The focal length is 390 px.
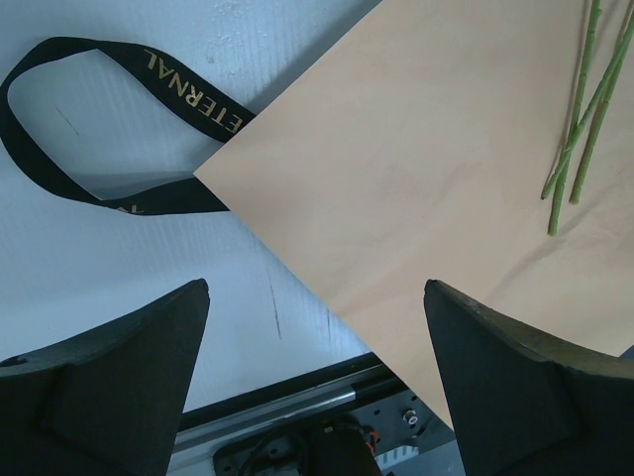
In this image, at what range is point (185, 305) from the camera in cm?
12.5

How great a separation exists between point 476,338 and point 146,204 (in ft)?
0.61

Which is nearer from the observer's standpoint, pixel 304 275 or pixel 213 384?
pixel 304 275

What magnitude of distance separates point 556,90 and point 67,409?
352 millimetres

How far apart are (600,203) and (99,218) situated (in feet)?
1.38

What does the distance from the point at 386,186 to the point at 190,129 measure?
0.427 feet

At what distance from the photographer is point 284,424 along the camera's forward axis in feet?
1.11

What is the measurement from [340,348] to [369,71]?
212mm

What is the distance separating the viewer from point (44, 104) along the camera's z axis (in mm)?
192

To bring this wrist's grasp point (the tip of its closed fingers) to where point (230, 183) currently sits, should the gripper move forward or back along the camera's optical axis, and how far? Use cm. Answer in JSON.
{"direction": "forward", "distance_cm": 7.3}

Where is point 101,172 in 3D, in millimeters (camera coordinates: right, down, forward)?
(-117, -38, 213)

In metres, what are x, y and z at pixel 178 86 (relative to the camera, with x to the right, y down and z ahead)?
(-0.073, -0.081, 0.206)

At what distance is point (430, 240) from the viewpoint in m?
0.31

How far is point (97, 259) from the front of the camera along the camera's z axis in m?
0.23

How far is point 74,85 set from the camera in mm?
193

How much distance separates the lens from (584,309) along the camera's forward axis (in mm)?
434

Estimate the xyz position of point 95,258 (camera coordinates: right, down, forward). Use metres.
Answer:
(-0.129, 0.009, 0.229)

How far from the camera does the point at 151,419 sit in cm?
10.1

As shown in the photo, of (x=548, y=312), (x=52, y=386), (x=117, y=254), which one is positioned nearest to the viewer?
(x=52, y=386)

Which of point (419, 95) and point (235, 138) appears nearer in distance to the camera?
point (235, 138)

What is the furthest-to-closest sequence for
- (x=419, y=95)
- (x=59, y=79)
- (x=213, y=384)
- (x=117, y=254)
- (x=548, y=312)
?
(x=548, y=312) > (x=213, y=384) > (x=419, y=95) > (x=117, y=254) > (x=59, y=79)

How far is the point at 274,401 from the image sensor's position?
1.079ft

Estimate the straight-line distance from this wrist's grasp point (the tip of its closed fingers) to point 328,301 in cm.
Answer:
14.1

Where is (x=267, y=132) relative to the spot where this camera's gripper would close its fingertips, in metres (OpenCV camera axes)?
(-0.026, -0.078, 0.069)

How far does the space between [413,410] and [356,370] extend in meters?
0.09

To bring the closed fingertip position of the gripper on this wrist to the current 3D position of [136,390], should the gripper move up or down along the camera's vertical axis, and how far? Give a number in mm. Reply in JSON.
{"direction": "down", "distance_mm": 17}

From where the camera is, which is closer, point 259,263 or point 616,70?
point 259,263
